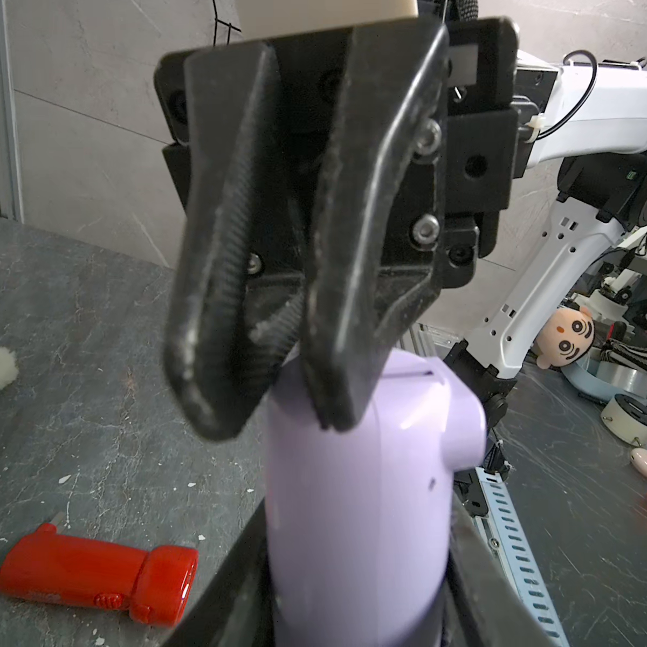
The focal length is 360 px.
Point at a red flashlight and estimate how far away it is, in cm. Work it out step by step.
Location: (59, 569)
Edge pixels: (8, 555), (189, 590)
Size in pixels = √((189 - 8)² + (590 - 555)²) = 184 px
Actual size ≈ 12.4 cm
Distance = focal length × actual size / size in pixels = 360 × 12.4 / 184 = 24.3 cm
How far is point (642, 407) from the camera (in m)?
0.74
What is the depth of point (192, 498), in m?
0.35
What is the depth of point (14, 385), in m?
0.38
